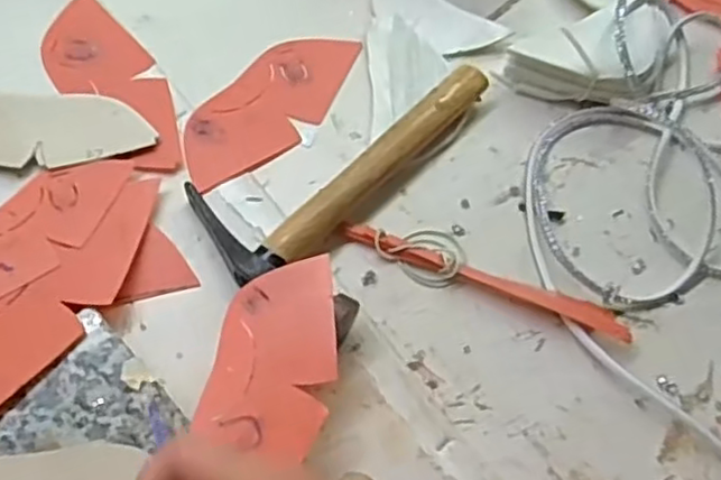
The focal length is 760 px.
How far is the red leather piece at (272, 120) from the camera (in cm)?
54.3
